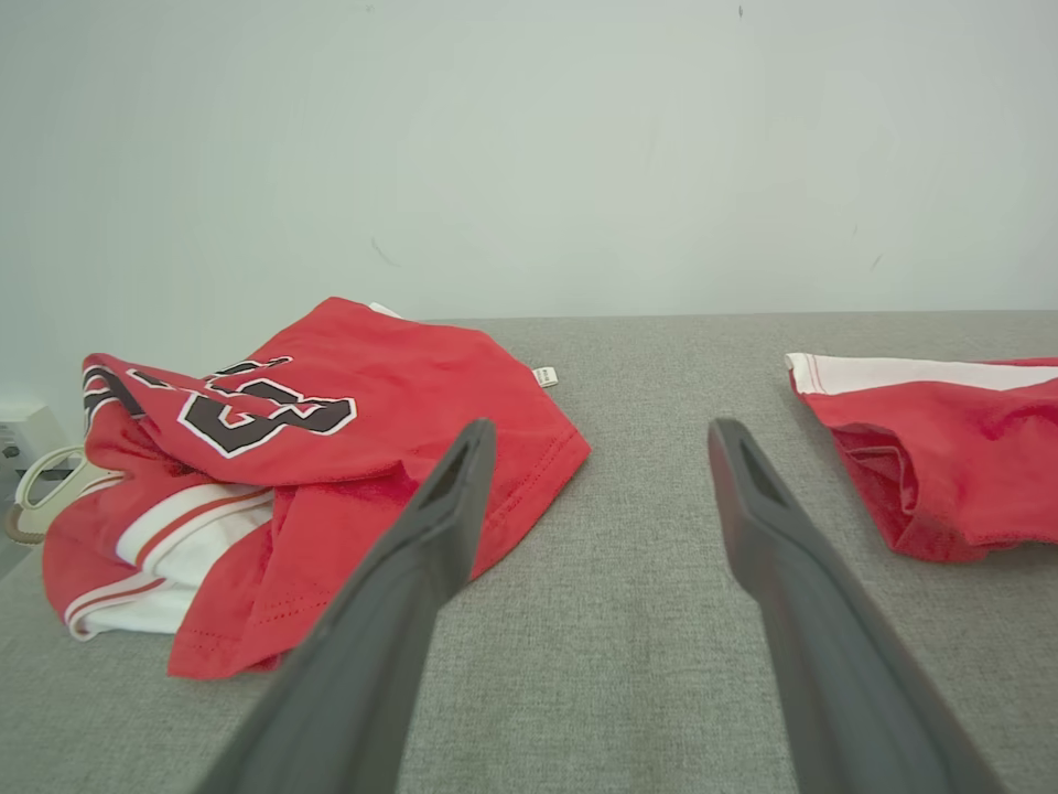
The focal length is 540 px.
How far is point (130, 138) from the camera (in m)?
0.558
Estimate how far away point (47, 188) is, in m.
0.582
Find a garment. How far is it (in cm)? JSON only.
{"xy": [269, 459], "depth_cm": 23.0}
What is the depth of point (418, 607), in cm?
7.3
